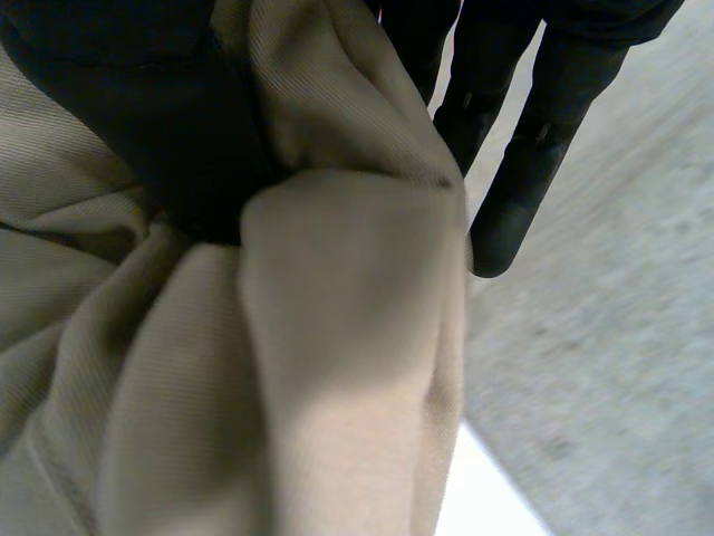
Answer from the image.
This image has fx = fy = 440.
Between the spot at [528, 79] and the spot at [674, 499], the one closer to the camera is the spot at [674, 499].
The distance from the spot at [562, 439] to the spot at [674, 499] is 11.4 cm.
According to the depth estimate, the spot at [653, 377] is 49.2 cm from the camera.
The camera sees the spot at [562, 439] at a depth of 51.7 cm.
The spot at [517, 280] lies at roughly 58.3 cm from the camera.
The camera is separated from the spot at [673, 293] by 50.3 cm.
